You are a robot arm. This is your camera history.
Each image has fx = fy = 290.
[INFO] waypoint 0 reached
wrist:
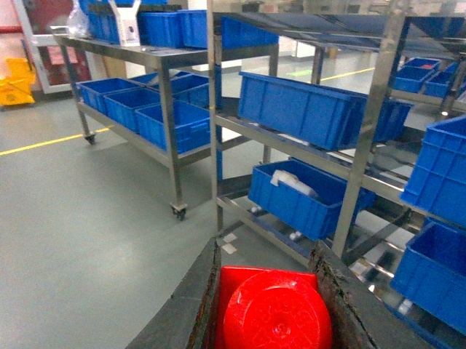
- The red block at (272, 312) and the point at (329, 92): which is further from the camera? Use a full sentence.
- Of the red block at (272, 312) and the point at (329, 92), the one with the larger depth is the point at (329, 92).
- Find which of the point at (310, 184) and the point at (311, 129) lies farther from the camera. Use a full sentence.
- From the camera's viewpoint, the farther of the point at (310, 184) and the point at (311, 129) is the point at (310, 184).
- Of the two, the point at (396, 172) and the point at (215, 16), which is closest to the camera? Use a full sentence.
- When the point at (396, 172) and the point at (215, 16) are compared by distance to the camera, the closer is the point at (396, 172).
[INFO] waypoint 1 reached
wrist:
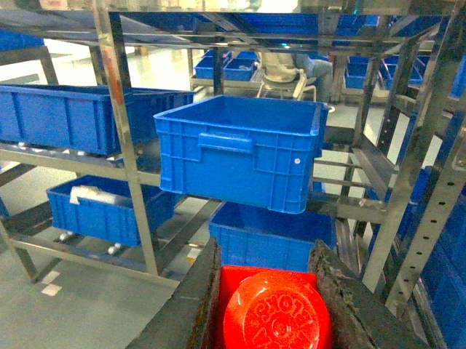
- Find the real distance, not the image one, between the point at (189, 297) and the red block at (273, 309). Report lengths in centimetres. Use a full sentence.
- The direct distance between the point at (189, 297) and the red block at (273, 309) works out to 2.0 cm.
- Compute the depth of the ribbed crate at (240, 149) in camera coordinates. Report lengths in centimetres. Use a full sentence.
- From the viewpoint of this photo, the ribbed crate at (240, 149) is 53.5 cm away.
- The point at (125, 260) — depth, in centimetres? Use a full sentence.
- The depth of the point at (125, 260) is 106.2 cm.
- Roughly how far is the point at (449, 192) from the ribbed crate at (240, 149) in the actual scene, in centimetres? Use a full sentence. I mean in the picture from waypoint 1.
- distance from the point at (449, 192) to the ribbed crate at (240, 149) is roughly 46.2 cm
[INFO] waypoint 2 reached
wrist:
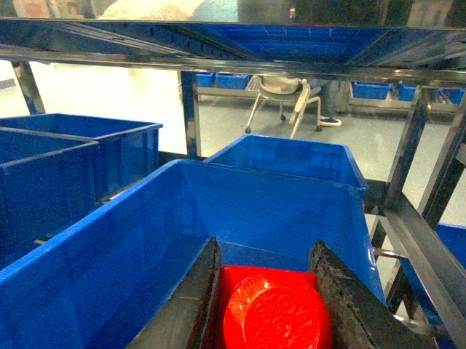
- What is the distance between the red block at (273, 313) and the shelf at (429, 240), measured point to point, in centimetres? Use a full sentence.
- The vector from the red block at (273, 313) to the shelf at (429, 240) has a length of 70.3 cm.
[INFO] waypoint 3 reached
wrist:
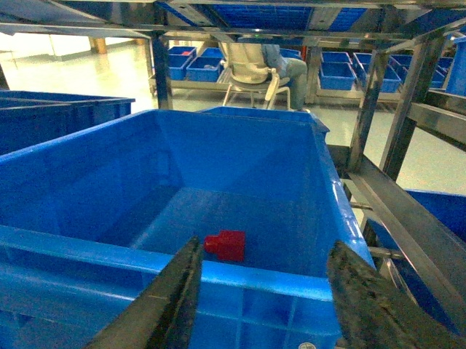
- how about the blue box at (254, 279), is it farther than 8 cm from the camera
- Yes.
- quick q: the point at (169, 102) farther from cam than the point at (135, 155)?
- Yes.
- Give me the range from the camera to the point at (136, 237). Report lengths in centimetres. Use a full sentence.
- The estimated depth of the point at (136, 237) from the camera is 45.4 cm.
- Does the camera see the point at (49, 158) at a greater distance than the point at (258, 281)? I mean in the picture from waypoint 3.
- Yes.
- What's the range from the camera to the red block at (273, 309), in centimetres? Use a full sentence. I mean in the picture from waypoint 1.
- The camera sees the red block at (273, 309) at a depth of 6.9 cm.
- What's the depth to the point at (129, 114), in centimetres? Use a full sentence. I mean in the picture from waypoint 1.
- From where the picture was taken, the point at (129, 114) is about 71.5 cm away.
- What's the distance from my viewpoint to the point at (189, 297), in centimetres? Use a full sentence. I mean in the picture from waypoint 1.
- The point at (189, 297) appears at a camera distance of 7.0 cm.
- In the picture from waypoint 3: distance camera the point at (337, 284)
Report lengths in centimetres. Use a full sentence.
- The distance between the lens and the point at (337, 284) is 9.4 cm.
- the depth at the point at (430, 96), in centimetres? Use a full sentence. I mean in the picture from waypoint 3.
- Measured from the camera, the point at (430, 96) is 77.6 cm away.
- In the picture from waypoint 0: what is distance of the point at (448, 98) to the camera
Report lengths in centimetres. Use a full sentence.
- The range from the camera to the point at (448, 98) is 118.2 cm.
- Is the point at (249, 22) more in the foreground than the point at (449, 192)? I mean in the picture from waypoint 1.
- No.
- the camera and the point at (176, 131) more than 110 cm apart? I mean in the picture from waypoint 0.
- Yes.
